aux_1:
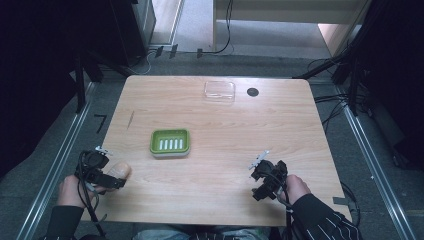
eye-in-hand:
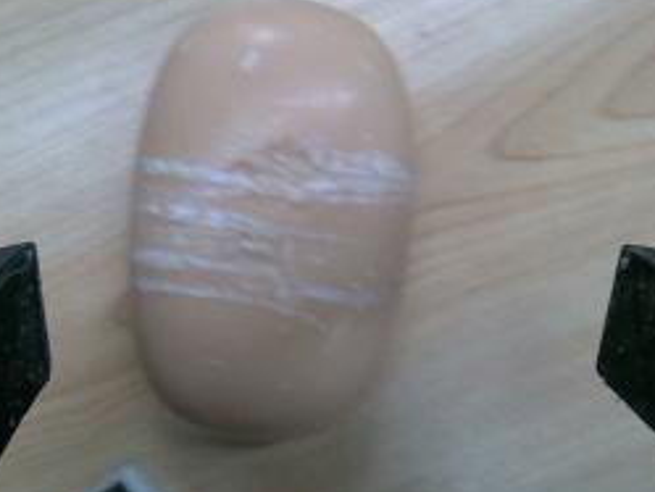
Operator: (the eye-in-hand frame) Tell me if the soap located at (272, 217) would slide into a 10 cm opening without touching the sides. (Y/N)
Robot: Y
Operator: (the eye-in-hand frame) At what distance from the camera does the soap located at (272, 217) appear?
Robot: It's about 10.7 cm away.
